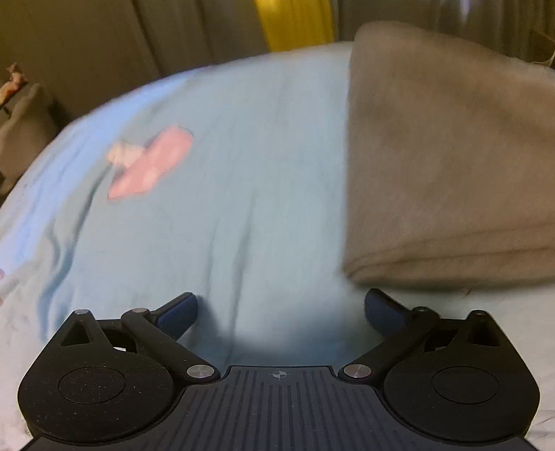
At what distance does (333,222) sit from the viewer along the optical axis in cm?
17.1

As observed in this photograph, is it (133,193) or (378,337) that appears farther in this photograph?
(133,193)

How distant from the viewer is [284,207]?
0.601ft

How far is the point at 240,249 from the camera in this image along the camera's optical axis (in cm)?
17.0

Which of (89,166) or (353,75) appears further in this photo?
(89,166)

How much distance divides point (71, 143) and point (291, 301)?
49.1 centimetres

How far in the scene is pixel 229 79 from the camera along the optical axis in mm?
327

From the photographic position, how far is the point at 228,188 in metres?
0.202

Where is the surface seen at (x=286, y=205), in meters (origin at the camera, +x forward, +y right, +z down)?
(0.184, 0.006, -0.014)

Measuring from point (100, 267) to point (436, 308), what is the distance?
0.250 m

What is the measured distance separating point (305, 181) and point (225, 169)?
69 mm

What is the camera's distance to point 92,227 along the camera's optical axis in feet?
0.730

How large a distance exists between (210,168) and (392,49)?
7.29 inches

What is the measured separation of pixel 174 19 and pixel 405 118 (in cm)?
105.4

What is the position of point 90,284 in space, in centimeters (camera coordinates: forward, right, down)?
(18.0, -15.7, 4.8)

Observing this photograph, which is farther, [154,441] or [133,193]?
[133,193]

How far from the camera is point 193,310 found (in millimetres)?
136

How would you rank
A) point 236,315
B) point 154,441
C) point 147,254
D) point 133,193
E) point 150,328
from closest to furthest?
point 154,441
point 150,328
point 236,315
point 147,254
point 133,193

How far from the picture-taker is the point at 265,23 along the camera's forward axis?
0.843 meters

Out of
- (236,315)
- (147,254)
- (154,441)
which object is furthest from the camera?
(147,254)

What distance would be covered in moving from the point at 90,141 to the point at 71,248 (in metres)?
0.226

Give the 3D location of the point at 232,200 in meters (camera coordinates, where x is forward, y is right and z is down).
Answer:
(0.195, -0.033, -0.019)

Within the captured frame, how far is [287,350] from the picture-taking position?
133 millimetres
